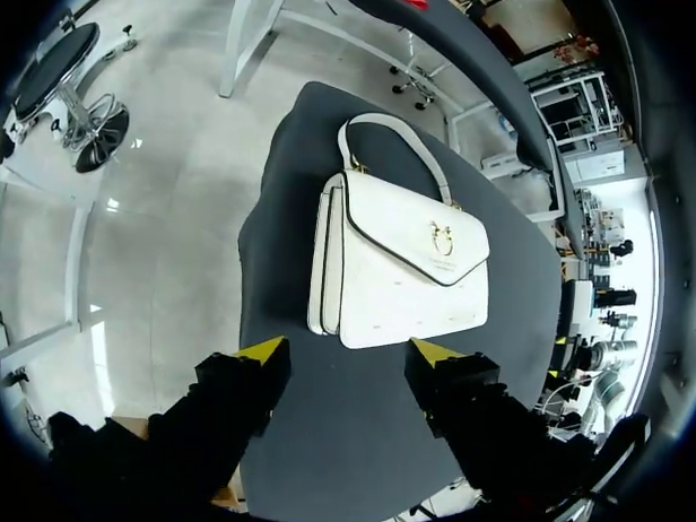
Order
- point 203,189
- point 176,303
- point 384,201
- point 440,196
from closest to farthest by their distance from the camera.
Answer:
point 384,201
point 440,196
point 176,303
point 203,189

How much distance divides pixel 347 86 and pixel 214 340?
4.869ft

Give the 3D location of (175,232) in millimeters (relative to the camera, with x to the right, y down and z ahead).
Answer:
(-656, -107, 736)

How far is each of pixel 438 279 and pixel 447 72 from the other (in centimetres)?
244.4

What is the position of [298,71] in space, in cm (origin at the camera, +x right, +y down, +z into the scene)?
(-27.1, -104.5, 99.7)

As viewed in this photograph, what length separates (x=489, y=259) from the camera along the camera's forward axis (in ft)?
1.206

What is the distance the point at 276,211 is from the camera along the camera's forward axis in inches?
7.80

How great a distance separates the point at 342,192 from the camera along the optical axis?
0.170 metres

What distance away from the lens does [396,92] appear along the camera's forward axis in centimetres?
132.0

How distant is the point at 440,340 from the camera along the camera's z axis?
0.294 metres

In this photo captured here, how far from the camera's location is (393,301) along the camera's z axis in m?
0.177

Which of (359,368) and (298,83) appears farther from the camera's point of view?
(298,83)

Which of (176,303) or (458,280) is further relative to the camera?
(176,303)

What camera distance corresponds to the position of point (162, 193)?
708mm

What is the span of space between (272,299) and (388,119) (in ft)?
0.771

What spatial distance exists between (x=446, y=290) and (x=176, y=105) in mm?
1251

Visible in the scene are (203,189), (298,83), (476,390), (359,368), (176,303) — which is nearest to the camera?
(476,390)

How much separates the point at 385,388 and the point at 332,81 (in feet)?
4.798

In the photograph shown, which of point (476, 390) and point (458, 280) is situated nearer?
point (476, 390)

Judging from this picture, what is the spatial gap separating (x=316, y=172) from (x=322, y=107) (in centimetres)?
8.2

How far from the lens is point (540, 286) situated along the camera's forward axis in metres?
0.546

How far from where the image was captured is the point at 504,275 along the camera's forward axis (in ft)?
1.310

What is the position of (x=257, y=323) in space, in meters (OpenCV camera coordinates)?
(-0.077, 0.053, 0.187)
